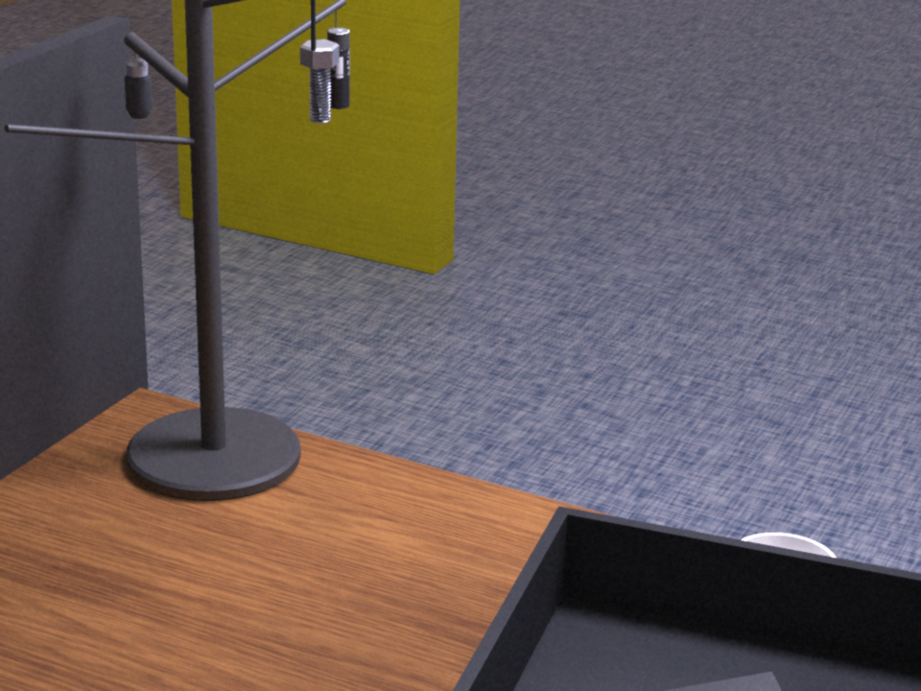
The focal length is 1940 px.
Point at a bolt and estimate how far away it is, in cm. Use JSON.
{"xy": [319, 76], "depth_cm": 141.2}
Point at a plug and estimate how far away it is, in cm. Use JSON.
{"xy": [137, 89], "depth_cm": 157.1}
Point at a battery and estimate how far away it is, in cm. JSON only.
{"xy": [340, 70], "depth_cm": 159.7}
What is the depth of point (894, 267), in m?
3.794
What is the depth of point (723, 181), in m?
4.203
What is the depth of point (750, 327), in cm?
352.2
